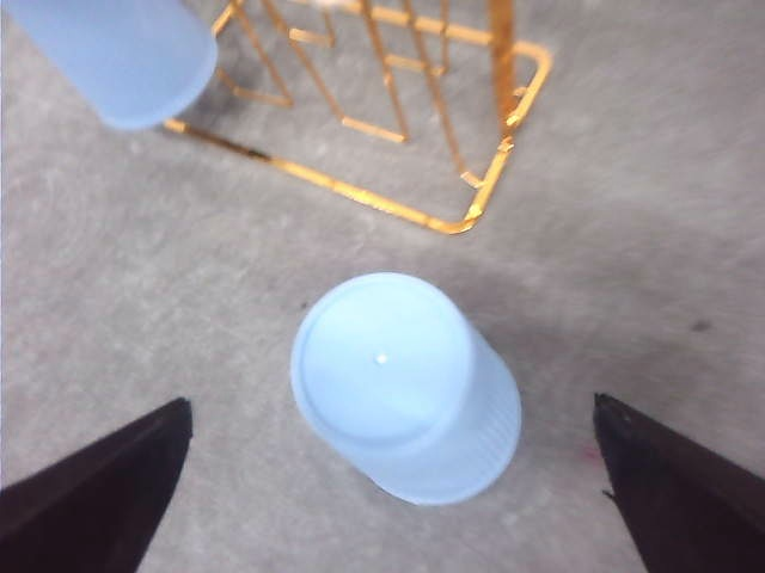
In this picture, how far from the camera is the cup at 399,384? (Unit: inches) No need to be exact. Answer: The cup at 399,384 sits about 6 inches away.
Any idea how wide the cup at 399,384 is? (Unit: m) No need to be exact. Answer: Approximately 0.05 meters.
